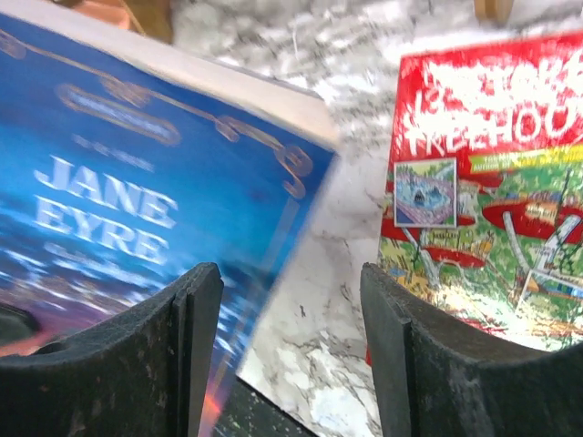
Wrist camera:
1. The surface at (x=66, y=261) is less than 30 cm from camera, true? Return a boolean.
True
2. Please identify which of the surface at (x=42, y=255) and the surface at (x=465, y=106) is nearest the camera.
surface at (x=42, y=255)
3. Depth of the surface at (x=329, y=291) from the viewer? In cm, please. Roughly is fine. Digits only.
30
